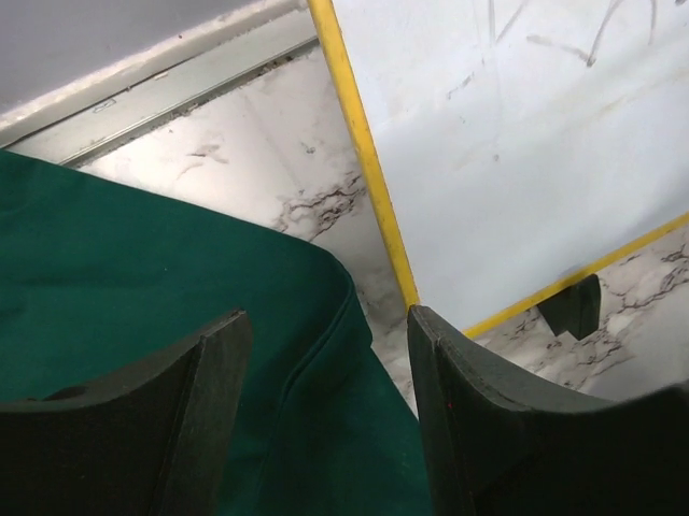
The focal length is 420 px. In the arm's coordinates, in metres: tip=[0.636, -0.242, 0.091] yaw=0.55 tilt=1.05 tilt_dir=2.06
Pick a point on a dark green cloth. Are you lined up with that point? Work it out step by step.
Dark green cloth: at (113, 269)
Going straight down, the gripper lands at: (321, 321)
Gap right in the picture ≈ -0.095 m
Gap up in the picture ≈ 0.023 m
Picture right, in the arm's axes = (cos(yaw), sin(yaw)) = (cos(0.55), sin(0.55)) = (0.853, 0.523)
Picture up, in the arm's axes = (-sin(yaw), cos(yaw)) = (-0.523, 0.853)
Move = gap right · picture right + gap up · picture up = -0.095 · (0.853, 0.523) + 0.023 · (-0.523, 0.853) = (-0.093, -0.030) m
Target = tip + move = (0.636, -0.242) + (-0.093, -0.030) = (0.543, -0.272) m
Length of the move = √((-0.093)² + (-0.030)²) = 0.098 m
Lined up (within 0.02 m)? 0.098 ≥ 0.02, so no
